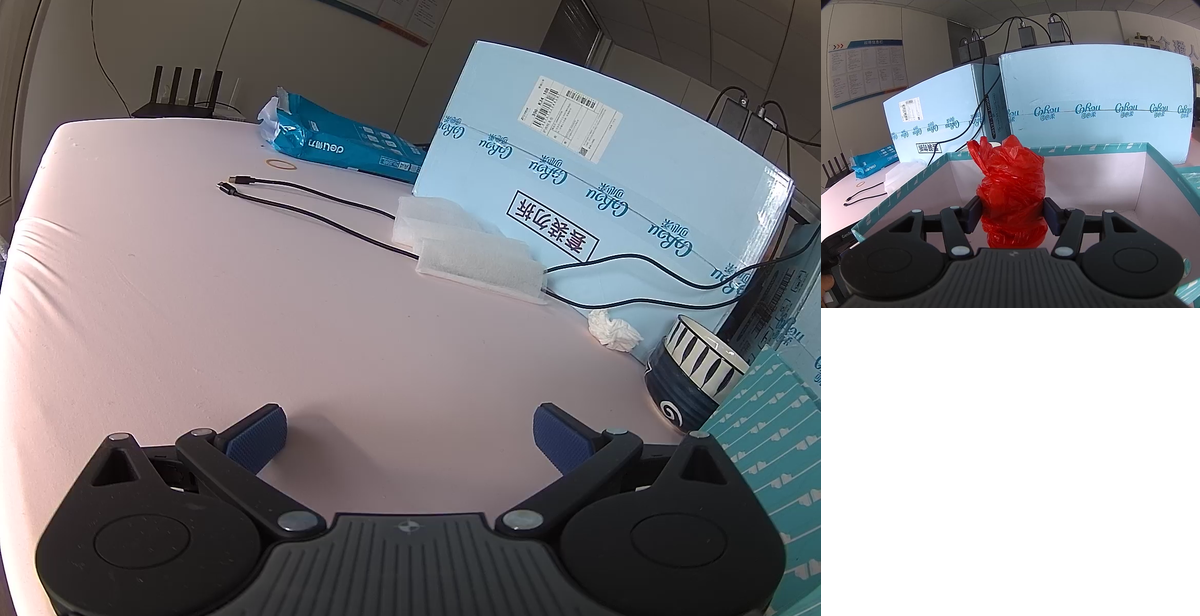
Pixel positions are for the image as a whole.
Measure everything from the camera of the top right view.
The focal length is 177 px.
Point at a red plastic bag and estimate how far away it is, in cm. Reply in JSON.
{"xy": [1012, 189], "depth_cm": 11.7}
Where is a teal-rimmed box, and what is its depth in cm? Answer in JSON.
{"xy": [1093, 148], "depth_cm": 19.8}
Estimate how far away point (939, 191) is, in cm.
23.7
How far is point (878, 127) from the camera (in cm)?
151.7
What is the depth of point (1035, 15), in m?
2.840
